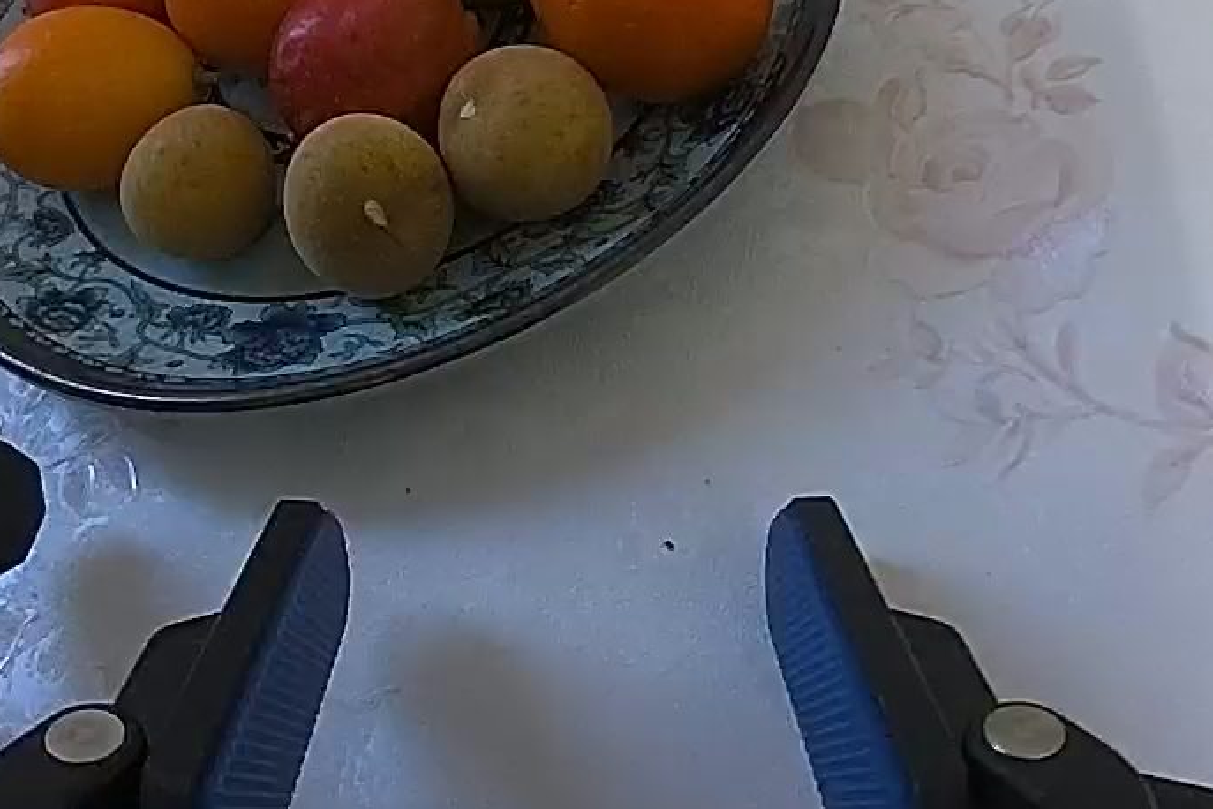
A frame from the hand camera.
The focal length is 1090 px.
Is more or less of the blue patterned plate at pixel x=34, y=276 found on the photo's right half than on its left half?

less

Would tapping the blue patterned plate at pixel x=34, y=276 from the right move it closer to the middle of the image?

no

